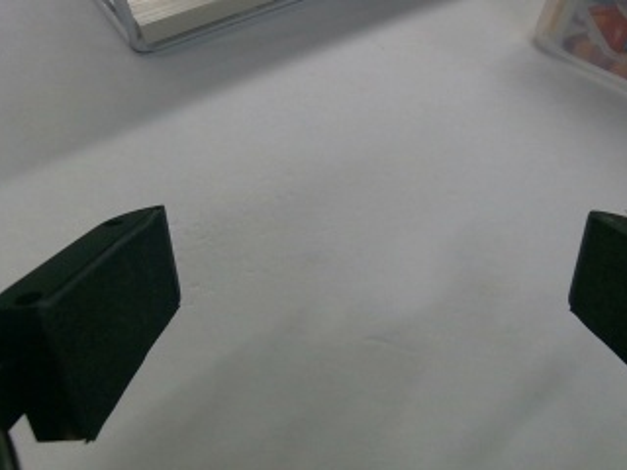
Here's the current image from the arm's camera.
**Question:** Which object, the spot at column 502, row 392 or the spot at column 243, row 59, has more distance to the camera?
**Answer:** The spot at column 243, row 59 lies farther out.

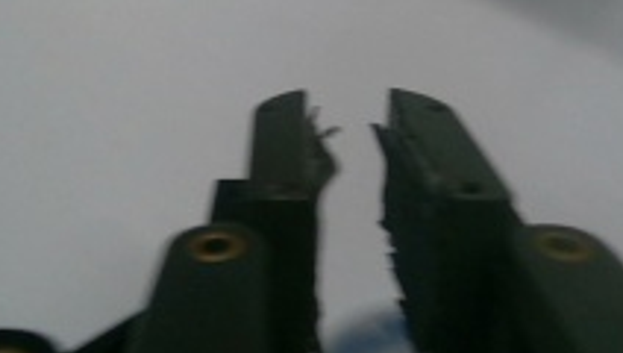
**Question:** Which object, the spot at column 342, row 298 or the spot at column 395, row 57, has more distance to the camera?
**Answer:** The spot at column 395, row 57 lies farther out.

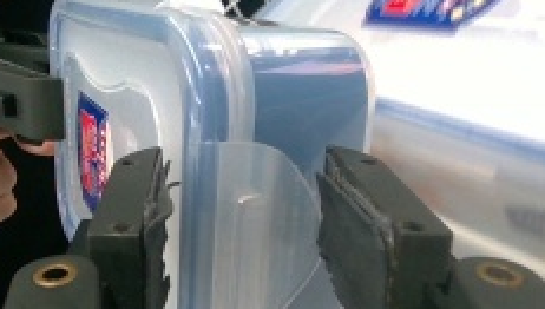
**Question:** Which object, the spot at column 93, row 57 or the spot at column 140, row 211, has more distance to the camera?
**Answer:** The spot at column 93, row 57 lies farther out.

